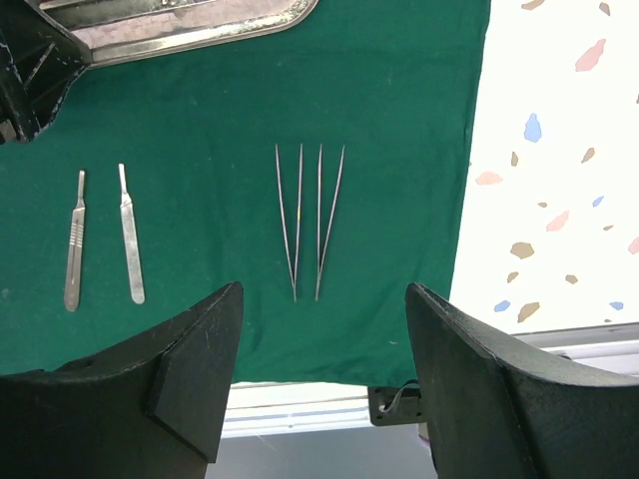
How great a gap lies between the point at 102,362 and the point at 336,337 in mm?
293

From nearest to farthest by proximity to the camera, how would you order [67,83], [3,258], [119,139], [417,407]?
[67,83], [119,139], [3,258], [417,407]

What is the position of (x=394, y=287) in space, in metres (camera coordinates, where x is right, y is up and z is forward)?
(0.057, -0.036, 0.334)

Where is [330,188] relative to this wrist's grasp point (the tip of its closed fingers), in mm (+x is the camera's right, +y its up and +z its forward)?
(4, 60, 141)

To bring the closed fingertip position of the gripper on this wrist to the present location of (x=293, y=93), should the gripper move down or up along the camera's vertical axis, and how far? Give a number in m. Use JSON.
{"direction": "up", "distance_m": 0.118}

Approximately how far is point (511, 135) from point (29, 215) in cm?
36.4

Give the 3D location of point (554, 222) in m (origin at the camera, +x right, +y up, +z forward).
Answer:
(0.179, 0.019, 0.308)

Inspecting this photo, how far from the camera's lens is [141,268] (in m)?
0.323

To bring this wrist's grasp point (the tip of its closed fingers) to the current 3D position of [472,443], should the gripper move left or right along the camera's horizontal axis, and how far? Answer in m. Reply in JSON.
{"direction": "right", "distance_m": 0.033}

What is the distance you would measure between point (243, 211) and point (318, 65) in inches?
4.60

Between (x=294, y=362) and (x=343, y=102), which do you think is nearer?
(x=343, y=102)

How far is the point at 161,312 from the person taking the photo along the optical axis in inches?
13.55

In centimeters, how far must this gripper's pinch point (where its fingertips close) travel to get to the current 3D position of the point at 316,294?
18.5

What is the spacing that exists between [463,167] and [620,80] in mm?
113

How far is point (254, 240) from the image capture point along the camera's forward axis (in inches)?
12.23

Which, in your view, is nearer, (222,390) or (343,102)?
(222,390)

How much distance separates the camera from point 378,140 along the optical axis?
274 millimetres

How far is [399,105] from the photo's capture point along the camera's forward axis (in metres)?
0.262

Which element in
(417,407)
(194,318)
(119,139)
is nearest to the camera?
(194,318)

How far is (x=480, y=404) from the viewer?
79 mm

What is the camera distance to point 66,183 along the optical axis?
0.940 ft

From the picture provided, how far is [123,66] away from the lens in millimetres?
249

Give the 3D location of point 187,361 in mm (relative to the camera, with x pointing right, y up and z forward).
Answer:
(-32, -27, 90)

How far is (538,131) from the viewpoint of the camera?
273mm

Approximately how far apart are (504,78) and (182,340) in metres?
0.260

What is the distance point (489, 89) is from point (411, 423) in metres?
0.327

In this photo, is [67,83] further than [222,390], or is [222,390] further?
[67,83]
